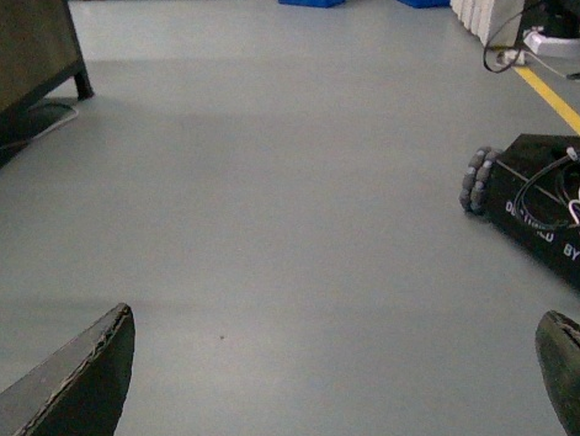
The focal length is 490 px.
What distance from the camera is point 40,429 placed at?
0.068 meters

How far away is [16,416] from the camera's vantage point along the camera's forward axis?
0.223 feet

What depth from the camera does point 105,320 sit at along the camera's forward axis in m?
0.091

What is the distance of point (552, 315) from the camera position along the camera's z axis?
96 mm

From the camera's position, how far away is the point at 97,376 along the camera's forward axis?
0.082 metres

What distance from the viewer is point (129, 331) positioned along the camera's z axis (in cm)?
9.6

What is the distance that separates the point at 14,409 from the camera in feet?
0.227
